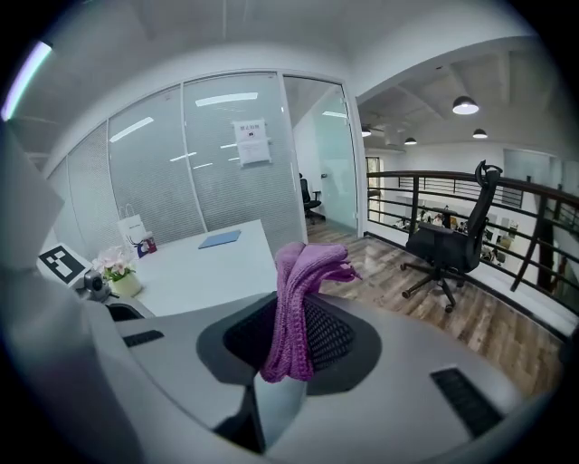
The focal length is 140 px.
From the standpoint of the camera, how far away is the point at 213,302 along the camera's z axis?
0.946ft

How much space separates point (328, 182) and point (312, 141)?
988mm

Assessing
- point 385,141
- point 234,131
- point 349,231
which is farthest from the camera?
point 385,141

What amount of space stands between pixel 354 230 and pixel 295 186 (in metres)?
1.286

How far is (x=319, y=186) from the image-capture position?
2877 mm

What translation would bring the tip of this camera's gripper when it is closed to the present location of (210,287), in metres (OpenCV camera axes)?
(-0.229, 0.120, 0.236)

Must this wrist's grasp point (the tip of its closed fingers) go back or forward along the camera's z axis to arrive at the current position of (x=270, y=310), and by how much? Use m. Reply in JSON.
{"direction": "back", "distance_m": 0.020}

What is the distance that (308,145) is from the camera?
9.231 feet

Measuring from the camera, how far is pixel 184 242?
2.606ft

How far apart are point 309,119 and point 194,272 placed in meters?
3.221

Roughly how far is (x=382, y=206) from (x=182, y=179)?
2776 mm

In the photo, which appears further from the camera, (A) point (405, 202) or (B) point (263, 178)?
(A) point (405, 202)

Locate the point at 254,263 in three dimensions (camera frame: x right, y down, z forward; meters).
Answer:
(-0.125, 0.119, 0.440)

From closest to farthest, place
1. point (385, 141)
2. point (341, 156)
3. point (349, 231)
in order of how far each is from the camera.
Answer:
point (341, 156)
point (349, 231)
point (385, 141)

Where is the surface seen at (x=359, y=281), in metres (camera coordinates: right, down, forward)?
(0.665, 0.530, 1.220)

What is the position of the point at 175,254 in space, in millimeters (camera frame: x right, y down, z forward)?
(-645, 147, 618)

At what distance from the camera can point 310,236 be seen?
2424 mm

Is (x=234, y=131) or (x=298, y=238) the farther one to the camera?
(x=298, y=238)

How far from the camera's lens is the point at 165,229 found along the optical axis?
119.5cm

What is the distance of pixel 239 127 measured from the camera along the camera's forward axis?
1204 millimetres

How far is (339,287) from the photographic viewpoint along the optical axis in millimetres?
1204

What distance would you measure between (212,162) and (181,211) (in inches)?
24.17

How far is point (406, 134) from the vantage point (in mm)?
3771

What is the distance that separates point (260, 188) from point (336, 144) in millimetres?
1532

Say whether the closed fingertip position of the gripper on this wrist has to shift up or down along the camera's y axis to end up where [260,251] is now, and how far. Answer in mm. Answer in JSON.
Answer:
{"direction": "down", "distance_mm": 39}

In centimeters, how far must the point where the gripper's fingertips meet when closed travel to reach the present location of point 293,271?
2.0

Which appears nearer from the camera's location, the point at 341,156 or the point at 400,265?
the point at 400,265
